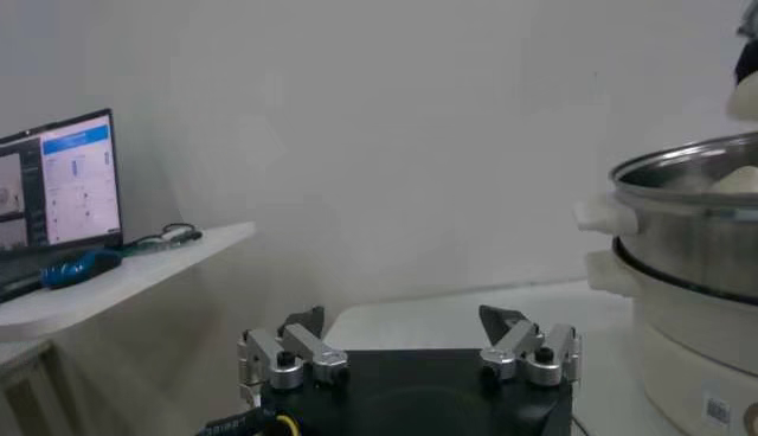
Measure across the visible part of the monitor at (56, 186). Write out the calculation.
Actual size: about 23.8 cm
Endpoints: (51, 123), (61, 247)
Size in the image = sqrt((61 - 51)^2 + (247 - 123)^2) = 124 px
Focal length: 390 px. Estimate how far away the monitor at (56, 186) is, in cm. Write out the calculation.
Distance = focal length * actual size / size in the image = 390 * 23.8 / 124 = 74.9 cm
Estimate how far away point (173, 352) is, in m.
0.90
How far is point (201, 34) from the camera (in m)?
0.71
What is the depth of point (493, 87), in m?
0.62
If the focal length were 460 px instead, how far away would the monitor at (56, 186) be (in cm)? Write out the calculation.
Distance = focal length * actual size / size in the image = 460 * 23.8 / 124 = 88.3 cm
